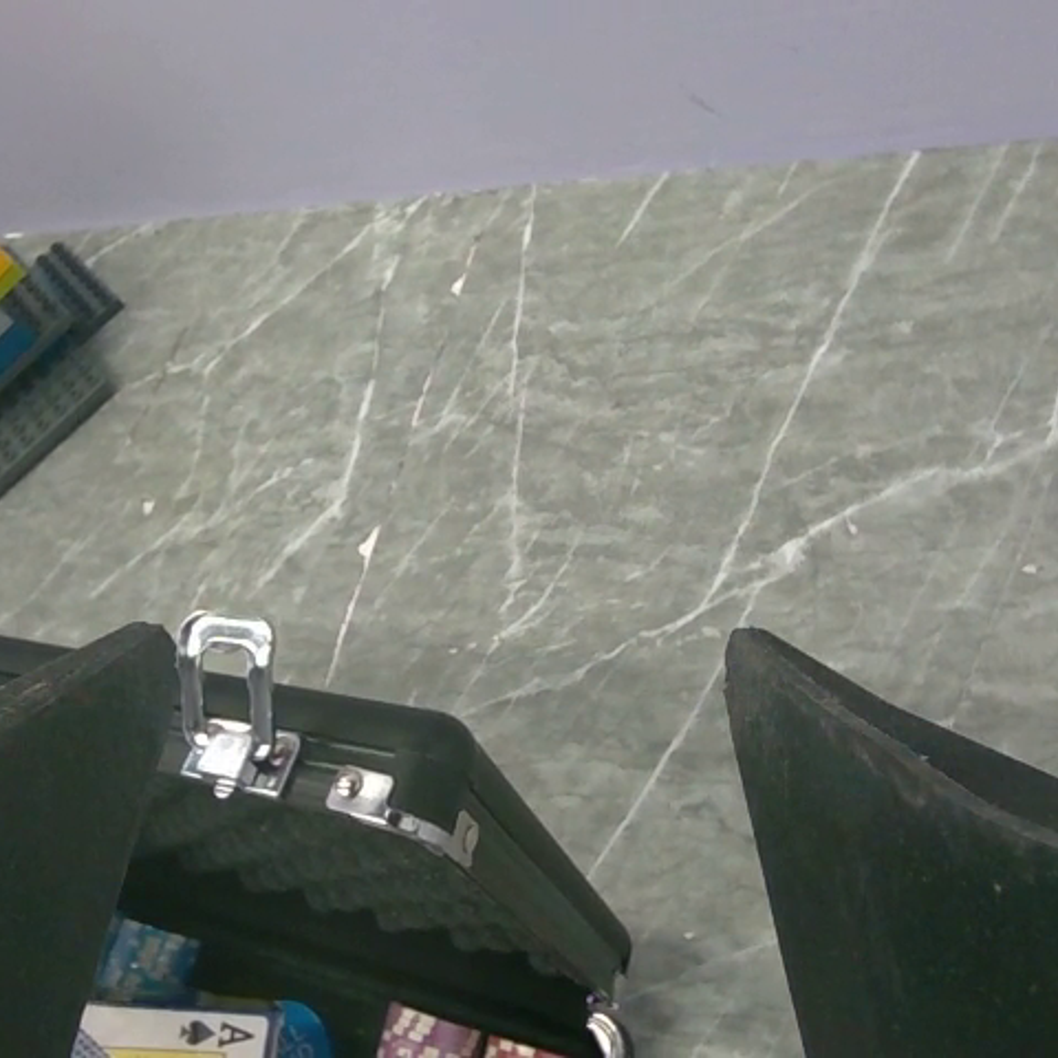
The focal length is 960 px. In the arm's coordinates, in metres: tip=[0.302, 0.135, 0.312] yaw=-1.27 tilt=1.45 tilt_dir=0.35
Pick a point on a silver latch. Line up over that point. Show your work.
Silver latch: at (245, 754)
Going straight down, the gripper lands at: (735, 947)
Gap right in the image ≈ -0.070 m
Gap up in the image ≈ 0.007 m
Image right, in the arm's axes = (cos(yaw), sin(yaw)) = (cos(-1.27), sin(-1.27)) = (0.296, -0.955)
Image up, in the arm's axes = (-sin(yaw), cos(yaw)) = (0.955, 0.296)
Move = gap right × image right + gap up × image up = -0.070 × (0.296, -0.955) + 0.007 × (0.955, 0.296) = (-0.014, 0.069) m
New position = tip + move = (0.302, 0.135) + (-0.014, 0.069) = (0.288, 0.204) m
Length of the move = √((-0.014)² + 0.069²) = 0.070 m
Lined up before the move (within 0.02 m)? 0.070 ≥ 0.02, so no
